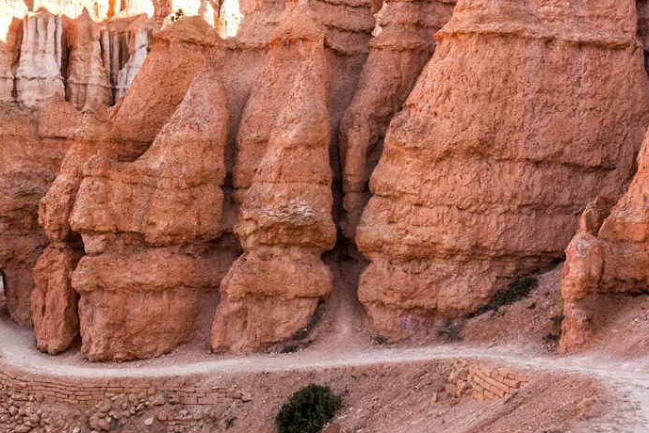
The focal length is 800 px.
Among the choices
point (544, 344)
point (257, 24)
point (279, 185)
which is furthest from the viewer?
point (257, 24)

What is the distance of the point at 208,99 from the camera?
26275mm

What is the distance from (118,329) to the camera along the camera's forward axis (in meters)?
24.6

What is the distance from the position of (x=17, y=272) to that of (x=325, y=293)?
11.7m

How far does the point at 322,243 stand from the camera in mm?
24805

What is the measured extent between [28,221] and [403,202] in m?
13.8

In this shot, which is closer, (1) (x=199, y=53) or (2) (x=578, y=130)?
(2) (x=578, y=130)

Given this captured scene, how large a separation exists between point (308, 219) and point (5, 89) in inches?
1235

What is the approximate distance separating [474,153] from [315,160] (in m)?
4.85

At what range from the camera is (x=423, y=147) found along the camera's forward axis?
2356cm

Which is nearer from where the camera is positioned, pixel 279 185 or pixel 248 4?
pixel 279 185

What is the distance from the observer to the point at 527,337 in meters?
21.1

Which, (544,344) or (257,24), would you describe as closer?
(544,344)

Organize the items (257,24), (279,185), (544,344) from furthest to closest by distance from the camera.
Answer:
1. (257,24)
2. (279,185)
3. (544,344)

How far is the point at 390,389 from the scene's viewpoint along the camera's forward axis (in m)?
19.7

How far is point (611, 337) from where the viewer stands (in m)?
18.9

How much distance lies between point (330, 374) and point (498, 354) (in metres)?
4.31

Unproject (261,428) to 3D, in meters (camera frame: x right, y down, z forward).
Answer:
(-1.58, 5.29, 20.17)

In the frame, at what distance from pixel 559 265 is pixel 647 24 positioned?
843 centimetres

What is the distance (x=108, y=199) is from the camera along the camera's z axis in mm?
24856

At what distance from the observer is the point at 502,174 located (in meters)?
23.4

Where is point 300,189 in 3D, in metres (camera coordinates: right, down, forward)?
(-0.76, -0.83, 24.49)

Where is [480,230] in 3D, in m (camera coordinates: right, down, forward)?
(4.51, 0.39, 23.43)
